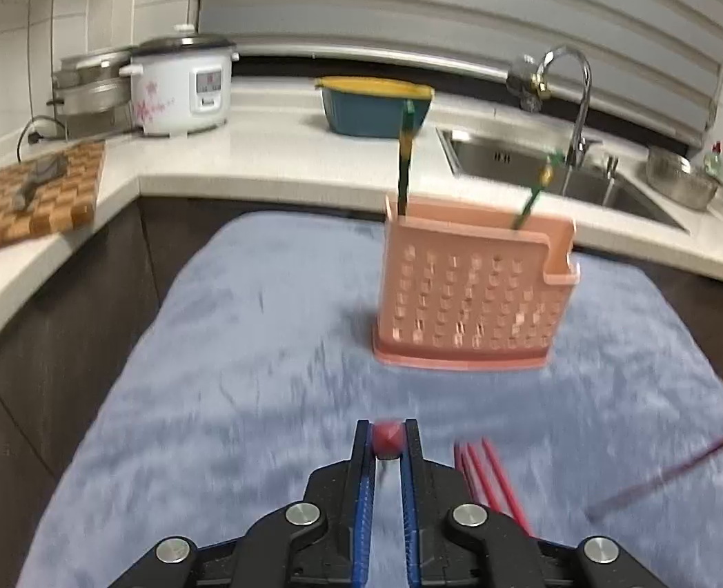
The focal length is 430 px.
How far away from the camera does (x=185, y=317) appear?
1.428 ft

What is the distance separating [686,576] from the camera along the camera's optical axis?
0.20 m

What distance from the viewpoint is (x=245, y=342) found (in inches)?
15.98

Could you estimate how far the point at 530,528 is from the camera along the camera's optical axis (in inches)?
10.11

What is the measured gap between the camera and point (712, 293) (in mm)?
706

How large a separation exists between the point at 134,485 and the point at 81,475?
57 mm

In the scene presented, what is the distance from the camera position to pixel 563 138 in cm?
110.0

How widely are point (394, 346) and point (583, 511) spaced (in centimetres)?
22.6

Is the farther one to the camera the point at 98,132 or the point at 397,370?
the point at 98,132

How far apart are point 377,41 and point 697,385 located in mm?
1108

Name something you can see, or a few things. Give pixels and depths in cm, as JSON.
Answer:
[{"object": "pink basket", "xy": [472, 288], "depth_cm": 35.6}, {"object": "blue cloth", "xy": [262, 357], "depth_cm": 39.1}]

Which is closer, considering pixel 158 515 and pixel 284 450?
pixel 158 515

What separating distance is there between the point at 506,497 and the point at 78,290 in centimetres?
61.6

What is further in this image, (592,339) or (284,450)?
(592,339)

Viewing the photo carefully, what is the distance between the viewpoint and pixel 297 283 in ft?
1.65

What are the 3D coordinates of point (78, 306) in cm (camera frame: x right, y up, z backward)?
(-43.1, -1.1, -54.1)

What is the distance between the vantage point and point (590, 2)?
88.5 cm

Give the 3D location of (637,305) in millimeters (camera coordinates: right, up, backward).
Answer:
(401, -11, -527)
